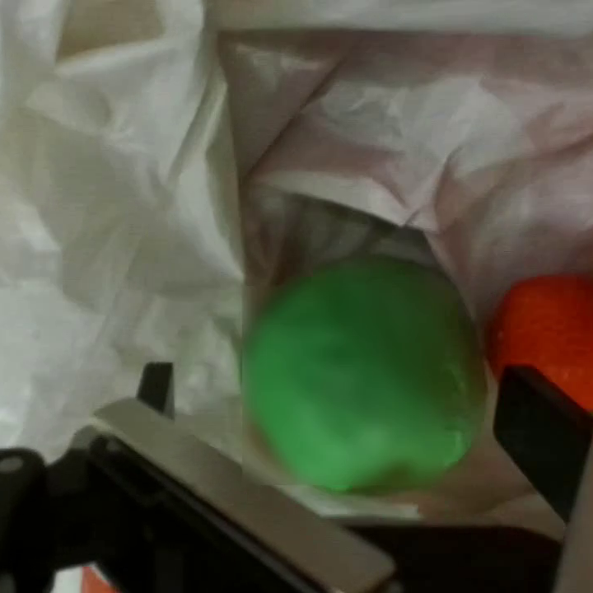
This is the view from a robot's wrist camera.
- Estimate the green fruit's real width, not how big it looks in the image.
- About 0.069 m.
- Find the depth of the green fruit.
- About 0.164 m.
